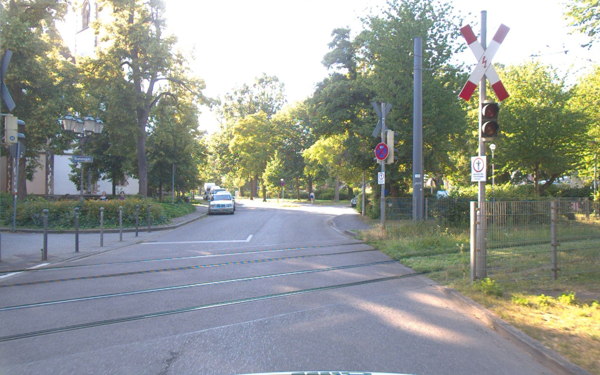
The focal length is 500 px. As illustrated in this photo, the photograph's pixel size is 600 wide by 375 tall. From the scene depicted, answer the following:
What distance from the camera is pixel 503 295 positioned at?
685cm

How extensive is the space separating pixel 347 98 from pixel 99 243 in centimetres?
1351

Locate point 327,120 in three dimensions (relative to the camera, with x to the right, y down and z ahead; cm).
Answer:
(113, -296, 2456)

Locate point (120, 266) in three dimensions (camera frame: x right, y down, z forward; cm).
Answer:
(-360, 153, 986)

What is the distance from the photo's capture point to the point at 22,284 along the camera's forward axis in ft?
26.1

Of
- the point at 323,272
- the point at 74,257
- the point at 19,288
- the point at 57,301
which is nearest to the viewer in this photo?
the point at 57,301

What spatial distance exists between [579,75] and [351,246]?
25790 millimetres

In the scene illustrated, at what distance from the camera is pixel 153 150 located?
1421 inches

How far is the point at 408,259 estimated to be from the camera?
10.7 m

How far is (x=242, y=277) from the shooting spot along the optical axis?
8799 mm

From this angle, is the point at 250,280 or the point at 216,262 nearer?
the point at 250,280

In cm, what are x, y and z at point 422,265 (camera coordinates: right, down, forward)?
(229, 151, 982)

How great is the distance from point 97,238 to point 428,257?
35.7ft

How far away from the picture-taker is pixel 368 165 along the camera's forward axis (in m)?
27.1

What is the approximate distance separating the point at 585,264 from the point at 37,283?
9.75m

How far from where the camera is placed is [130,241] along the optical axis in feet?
51.3

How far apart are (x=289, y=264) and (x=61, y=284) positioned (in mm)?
4210

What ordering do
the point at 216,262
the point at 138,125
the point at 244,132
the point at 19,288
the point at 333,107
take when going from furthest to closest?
the point at 244,132 → the point at 138,125 → the point at 333,107 → the point at 216,262 → the point at 19,288

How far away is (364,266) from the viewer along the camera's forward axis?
33.0 ft

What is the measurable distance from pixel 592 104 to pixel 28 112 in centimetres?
3193

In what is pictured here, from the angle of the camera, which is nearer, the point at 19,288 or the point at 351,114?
the point at 19,288

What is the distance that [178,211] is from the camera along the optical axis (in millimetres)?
28830

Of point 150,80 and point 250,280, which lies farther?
point 150,80
